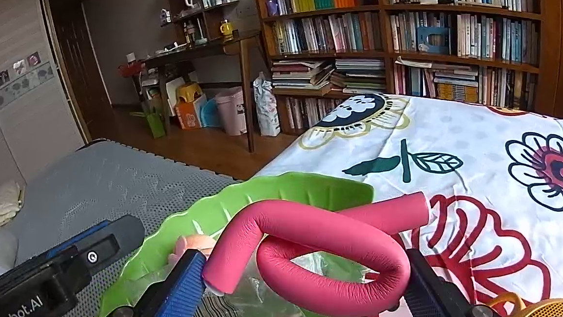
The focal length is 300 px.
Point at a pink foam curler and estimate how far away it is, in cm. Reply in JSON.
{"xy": [327, 243], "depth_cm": 10.5}
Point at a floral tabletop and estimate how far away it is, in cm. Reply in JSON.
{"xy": [547, 130], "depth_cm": 30.2}
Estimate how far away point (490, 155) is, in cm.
29.4
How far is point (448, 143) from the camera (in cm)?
33.0
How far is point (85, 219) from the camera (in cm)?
90.5
